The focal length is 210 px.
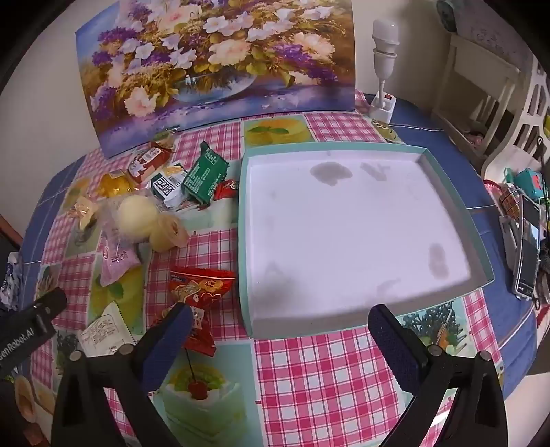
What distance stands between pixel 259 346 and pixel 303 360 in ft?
0.138

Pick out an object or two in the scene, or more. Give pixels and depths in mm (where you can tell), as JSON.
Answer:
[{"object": "tray", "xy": [444, 181], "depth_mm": 236}, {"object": "table", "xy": [327, 371], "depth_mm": 161}, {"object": "flower painting", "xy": [220, 65], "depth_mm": 280}, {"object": "red packet", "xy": [199, 289], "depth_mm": 171}, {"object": "white lamp", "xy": [385, 69]}]

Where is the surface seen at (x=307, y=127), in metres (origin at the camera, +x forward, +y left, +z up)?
(0.337, -0.051, 0.207)

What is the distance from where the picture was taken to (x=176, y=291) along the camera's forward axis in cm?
17.1

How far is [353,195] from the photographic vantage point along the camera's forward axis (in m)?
0.252

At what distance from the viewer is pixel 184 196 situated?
26.1 cm

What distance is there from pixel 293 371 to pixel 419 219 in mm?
234

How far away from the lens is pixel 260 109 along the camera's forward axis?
357mm

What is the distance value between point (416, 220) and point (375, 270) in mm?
98

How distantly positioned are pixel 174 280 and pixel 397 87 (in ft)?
2.208

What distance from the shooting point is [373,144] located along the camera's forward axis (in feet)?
0.881

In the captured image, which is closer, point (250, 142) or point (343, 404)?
point (343, 404)

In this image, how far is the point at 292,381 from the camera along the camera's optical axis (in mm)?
158

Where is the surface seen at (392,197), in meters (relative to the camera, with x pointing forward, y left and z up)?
(0.249, -0.153, 0.060)

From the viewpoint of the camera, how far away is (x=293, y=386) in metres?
0.155

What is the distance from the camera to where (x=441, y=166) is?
28.4 centimetres

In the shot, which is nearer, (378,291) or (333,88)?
(378,291)

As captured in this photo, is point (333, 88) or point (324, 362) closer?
point (324, 362)
